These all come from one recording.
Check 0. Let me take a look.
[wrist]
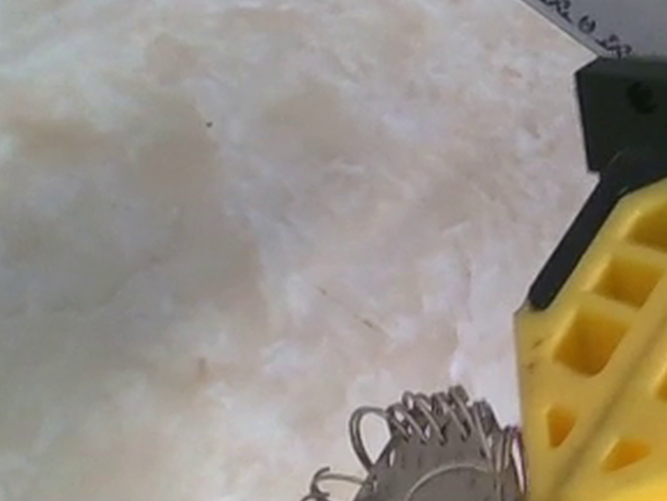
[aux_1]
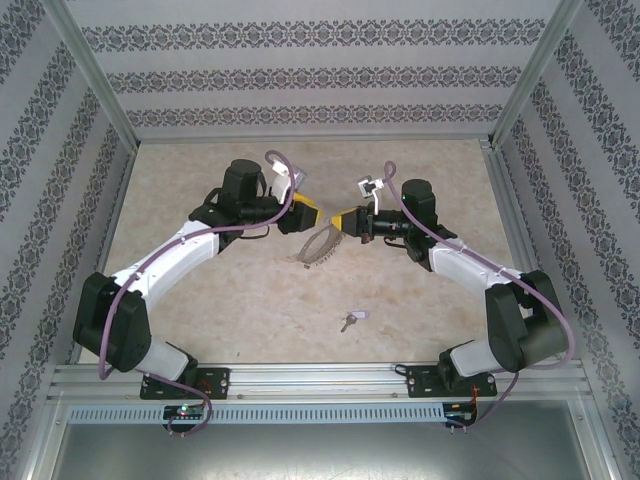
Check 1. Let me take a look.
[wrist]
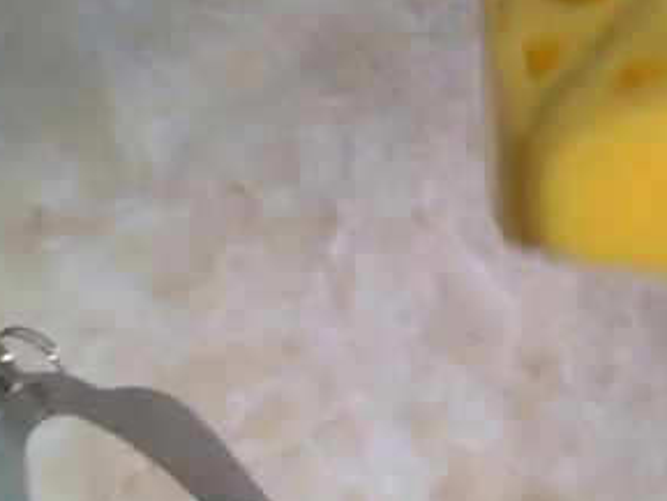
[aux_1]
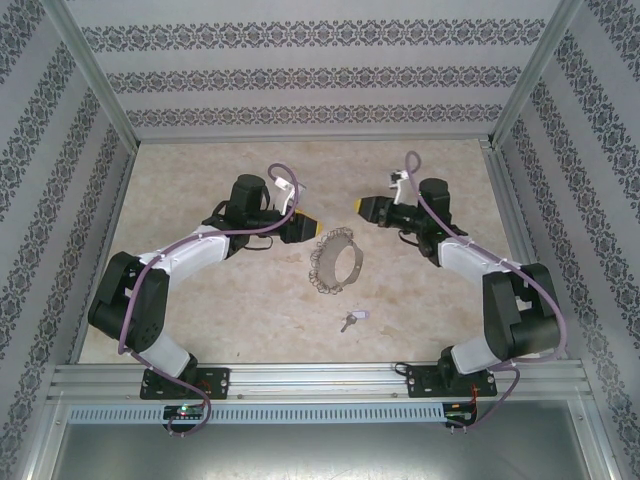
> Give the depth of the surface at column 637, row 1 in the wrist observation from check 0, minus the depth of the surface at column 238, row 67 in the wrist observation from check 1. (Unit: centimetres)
27.6 centimetres
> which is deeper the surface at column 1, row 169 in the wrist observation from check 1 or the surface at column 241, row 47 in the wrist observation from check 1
the surface at column 241, row 47 in the wrist observation from check 1
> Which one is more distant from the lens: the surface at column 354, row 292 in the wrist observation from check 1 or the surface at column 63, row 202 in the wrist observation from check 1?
the surface at column 354, row 292 in the wrist observation from check 1
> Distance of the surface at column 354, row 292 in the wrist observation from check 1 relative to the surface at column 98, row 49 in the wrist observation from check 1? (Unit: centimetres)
around 13.4 centimetres
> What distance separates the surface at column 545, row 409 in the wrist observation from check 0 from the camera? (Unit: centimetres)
around 13.1 centimetres
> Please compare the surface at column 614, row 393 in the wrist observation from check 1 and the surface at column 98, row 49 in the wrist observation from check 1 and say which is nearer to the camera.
the surface at column 98, row 49 in the wrist observation from check 1
